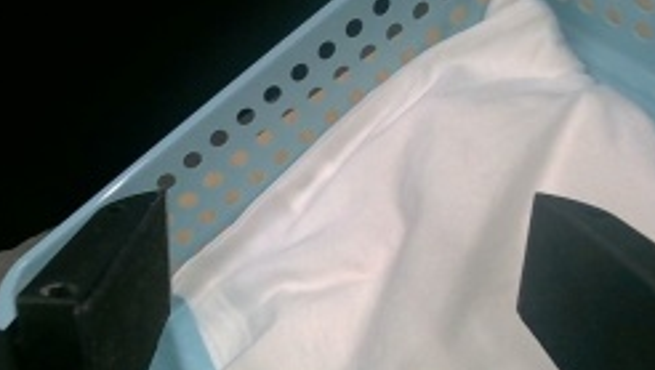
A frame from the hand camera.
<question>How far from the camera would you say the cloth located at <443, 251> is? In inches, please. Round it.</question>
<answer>I'd say 8 inches.</answer>
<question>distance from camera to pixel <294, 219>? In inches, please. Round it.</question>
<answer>Somewhere near 11 inches.</answer>
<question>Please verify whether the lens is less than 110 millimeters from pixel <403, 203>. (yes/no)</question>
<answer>no</answer>
